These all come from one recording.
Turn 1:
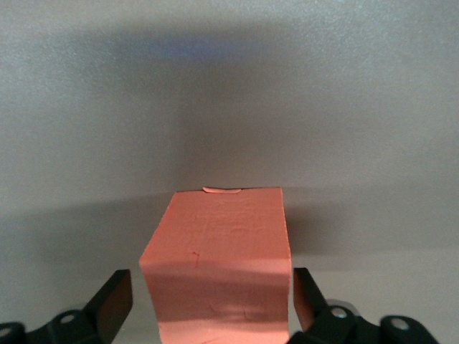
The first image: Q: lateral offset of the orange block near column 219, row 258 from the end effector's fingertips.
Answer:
0.5 cm to the right.
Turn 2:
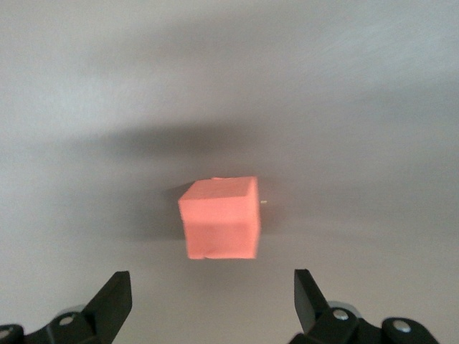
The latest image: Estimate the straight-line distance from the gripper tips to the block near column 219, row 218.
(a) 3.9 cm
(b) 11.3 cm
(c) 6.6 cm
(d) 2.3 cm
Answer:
(c) 6.6 cm
